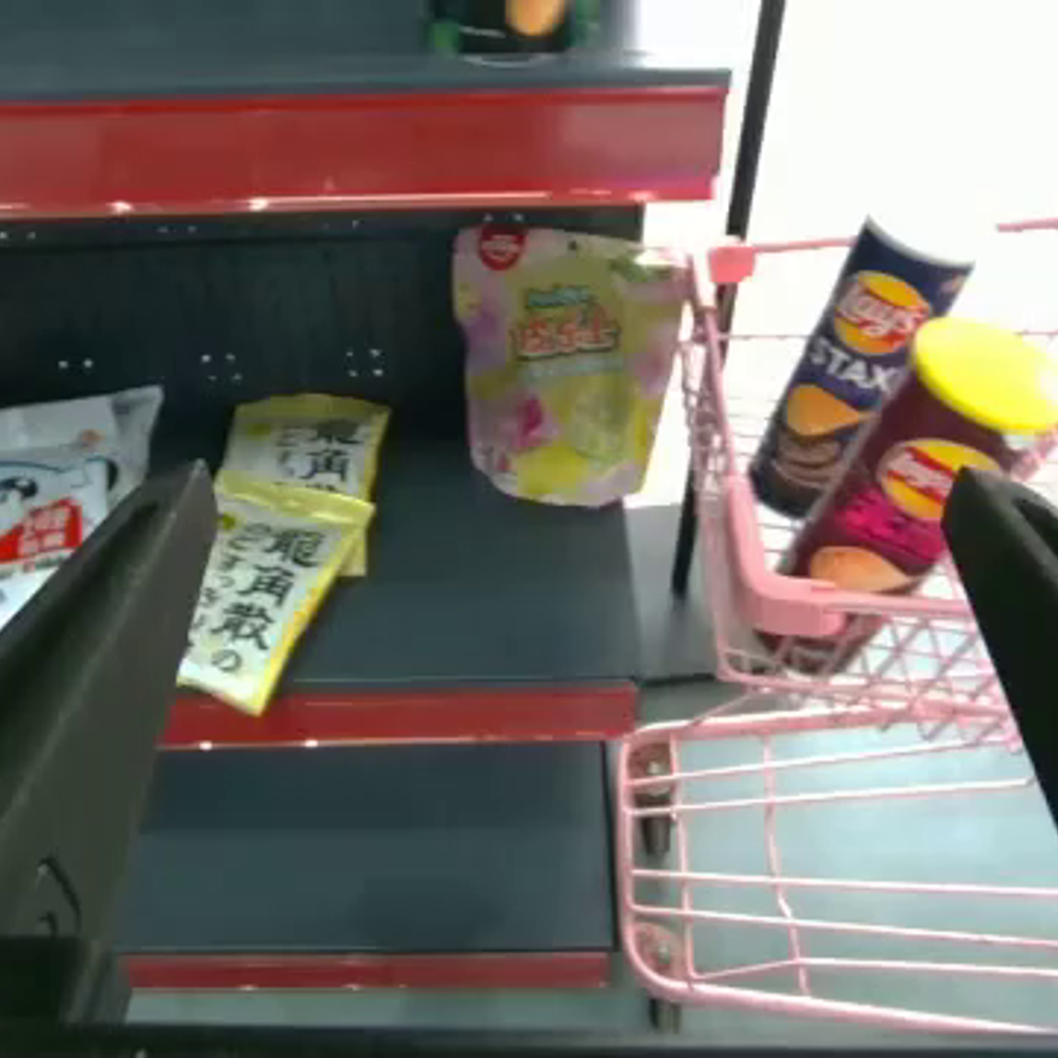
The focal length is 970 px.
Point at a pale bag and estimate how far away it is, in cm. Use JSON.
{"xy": [565, 368], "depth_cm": 71.3}
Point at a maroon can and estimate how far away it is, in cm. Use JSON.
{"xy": [903, 471], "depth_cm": 44.4}
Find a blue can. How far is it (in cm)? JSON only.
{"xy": [859, 339], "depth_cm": 53.2}
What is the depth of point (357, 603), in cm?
71.3
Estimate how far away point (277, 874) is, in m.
0.977
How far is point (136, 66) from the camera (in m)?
0.356
